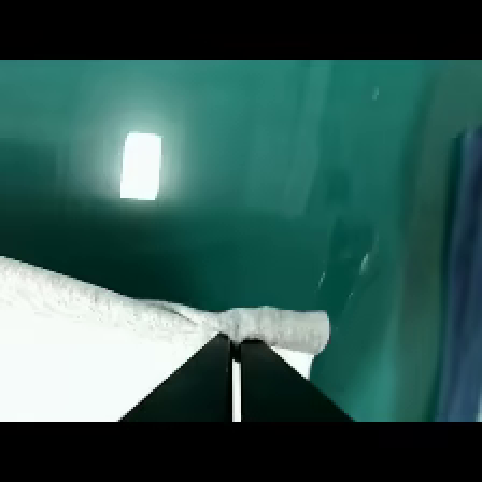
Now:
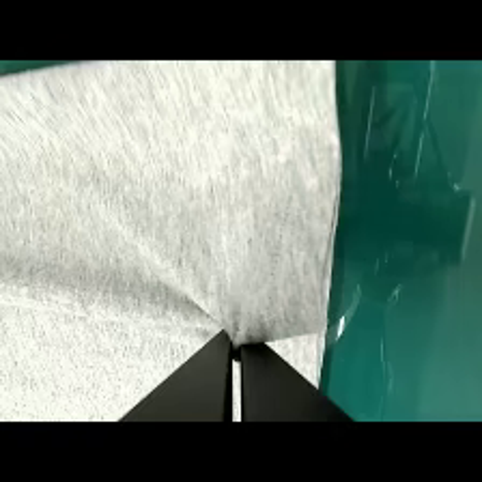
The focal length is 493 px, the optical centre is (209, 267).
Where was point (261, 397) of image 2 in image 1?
on the gripper
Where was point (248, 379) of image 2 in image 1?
on the gripper
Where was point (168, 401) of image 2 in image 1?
on the gripper
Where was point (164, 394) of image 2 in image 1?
on the gripper
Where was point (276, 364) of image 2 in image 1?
on the gripper
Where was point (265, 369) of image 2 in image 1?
on the gripper
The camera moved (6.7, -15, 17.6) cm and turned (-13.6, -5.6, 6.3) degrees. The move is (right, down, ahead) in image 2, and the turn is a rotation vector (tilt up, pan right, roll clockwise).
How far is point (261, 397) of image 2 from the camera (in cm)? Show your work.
Match in image 1: it moves with the camera, so can't triangulate
Estimated depth ≈ 11.6 cm
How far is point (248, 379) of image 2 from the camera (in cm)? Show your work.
Match in image 1: it moves with the camera, so can't triangulate
Estimated depth ≈ 12.9 cm
